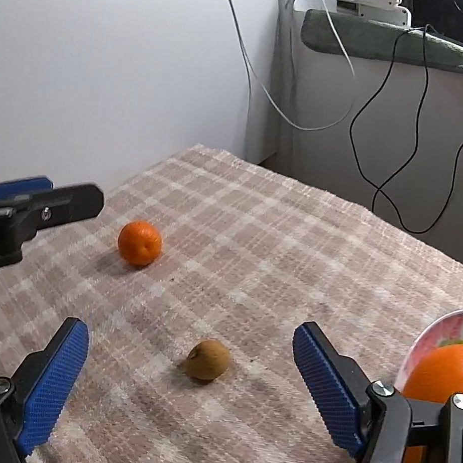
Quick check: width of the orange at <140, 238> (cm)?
Maybe 3.7 cm.
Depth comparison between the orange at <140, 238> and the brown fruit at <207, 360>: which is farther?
The orange is deeper.
